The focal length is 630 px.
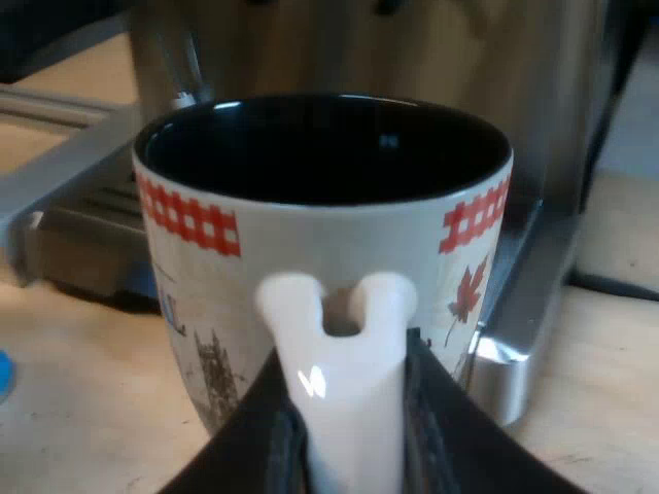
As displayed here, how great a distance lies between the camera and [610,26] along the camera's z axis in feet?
1.034

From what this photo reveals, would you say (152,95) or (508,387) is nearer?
(508,387)

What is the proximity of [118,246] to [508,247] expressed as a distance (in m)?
0.225

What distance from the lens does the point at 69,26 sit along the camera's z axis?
28.6 cm

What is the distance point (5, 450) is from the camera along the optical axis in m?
0.327

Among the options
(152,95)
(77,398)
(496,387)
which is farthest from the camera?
(152,95)

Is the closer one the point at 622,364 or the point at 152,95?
the point at 622,364

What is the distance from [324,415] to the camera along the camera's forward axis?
9.3 cm

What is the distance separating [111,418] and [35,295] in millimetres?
141

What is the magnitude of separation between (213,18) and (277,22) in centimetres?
4.5

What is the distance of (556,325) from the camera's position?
14.55 inches

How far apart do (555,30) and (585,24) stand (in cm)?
1.4

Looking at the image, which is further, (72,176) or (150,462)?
(72,176)

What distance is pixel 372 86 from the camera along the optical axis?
36.9 centimetres

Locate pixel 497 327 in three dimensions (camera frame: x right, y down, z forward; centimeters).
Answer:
(7.3, 3.2, 29.0)

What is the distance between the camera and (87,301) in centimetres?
42.4

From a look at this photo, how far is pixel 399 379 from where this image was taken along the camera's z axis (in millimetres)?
98

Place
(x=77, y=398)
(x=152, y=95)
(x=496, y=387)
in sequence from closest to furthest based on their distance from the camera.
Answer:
(x=496, y=387), (x=77, y=398), (x=152, y=95)

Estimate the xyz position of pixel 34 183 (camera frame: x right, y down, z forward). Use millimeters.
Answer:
(-216, -53, 451)

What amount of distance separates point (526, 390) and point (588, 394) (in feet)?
0.167

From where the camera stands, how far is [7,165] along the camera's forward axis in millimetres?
578

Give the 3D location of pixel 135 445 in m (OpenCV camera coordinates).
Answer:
(-0.103, 0.095, 0.323)

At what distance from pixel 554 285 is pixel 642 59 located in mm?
258
